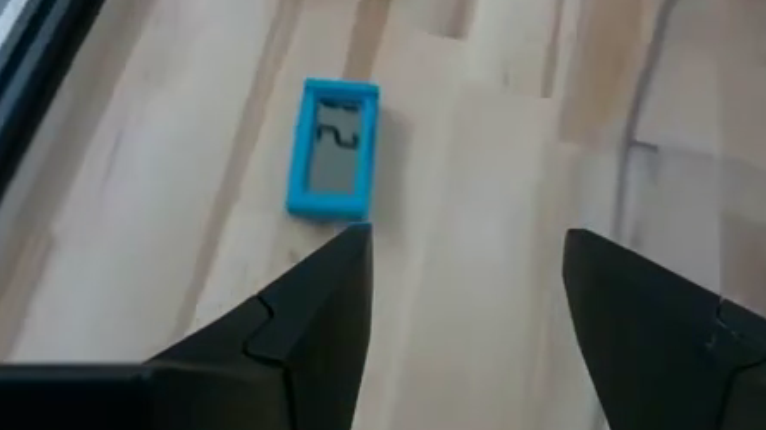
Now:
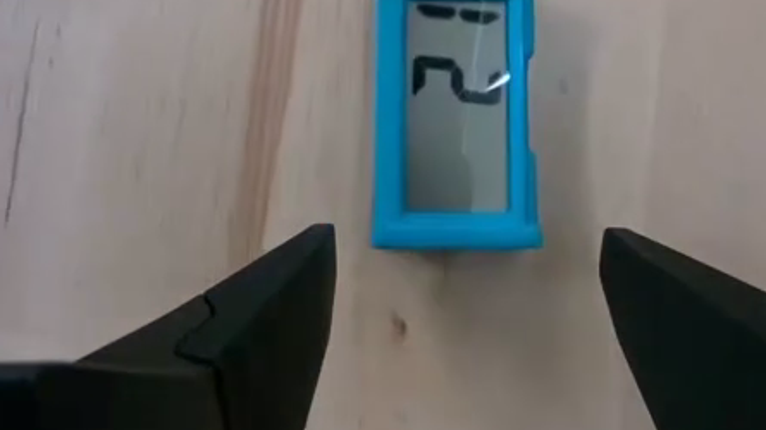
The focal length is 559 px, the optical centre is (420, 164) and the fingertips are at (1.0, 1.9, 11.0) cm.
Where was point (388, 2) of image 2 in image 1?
[307, 98]
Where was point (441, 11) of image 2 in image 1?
[332, 104]
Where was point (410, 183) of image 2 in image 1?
[308, 180]
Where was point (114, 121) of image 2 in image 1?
[166, 150]
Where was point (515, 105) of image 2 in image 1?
[363, 150]
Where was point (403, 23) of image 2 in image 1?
[314, 108]
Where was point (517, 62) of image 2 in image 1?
[365, 131]
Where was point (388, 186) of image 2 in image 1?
[297, 181]
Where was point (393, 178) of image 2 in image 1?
[300, 177]
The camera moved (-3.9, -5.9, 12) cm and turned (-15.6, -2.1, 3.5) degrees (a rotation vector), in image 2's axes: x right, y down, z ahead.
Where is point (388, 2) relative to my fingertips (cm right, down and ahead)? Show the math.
Match in image 1: (307, 98)
Lens distortion: small
Corrected for the turn = (307, 98) rotated by (15.6, 2.1, -3.5) degrees = (312, -57)
Parallax in x = 312 - 388 = -76 px
Pixels from centre = 312 - 420 = -108 px
Depth = (focal length * move right - pixels from centre * move ahead) / parallax = (559 * (-3.9) - (-108) * 12) / (-76) = (-2180.1 - (-1296)) / (-76) = -884.1 / (-76) = 11.6 cm
Right of the camera = (x - centre x) * depth / focal length = (388 - 420) * 11.6 / 559 = -0.7 cm
Down from the camera = (y - centre y) * depth / focal length = (2 - 164) * 11.6 / 559 = -3.4 cm
From the fingertips = (right, down, depth) - fingertips = (-0.7, -3.4, 11.6) - (1.0, 1.9, 11.0) = (-1.7, -5.3, 0.6) cm
Between the fingers? no
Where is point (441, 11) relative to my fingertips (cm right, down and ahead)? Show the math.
Match in image 1: (332, 104)
Lens distortion: small
Corrected for the turn = (332, 104) rotated by (15.6, 2.1, -3.5) degrees = (339, -52)
Parallax in x = 339 - 441 = -102 px
Pixels from centre = 339 - 420 = -81 px
Depth = (focal length * move right - pixels from centre * move ahead) / parallax = (559 * (-3.9) - (-81) * 12) / (-102) = (-2180.1 - (-972)) / (-102) = -1208.1 / (-102) = 11.8 cm
Right of the camera = (x - centre x) * depth / focal length = (441 - 420) * 11.8 / 559 = 0.4 cm
Down from the camera = (y - centre y) * depth / focal length = (11 - 164) * 11.8 / 559 = -3.2 cm
From the fingertips = (right, down, depth) - fingertips = (0.4, -3.2, 11.8) - (1.0, 1.9, 11.0) = (-0.6, -5.1, 0.8) cm
Between the fingers? no
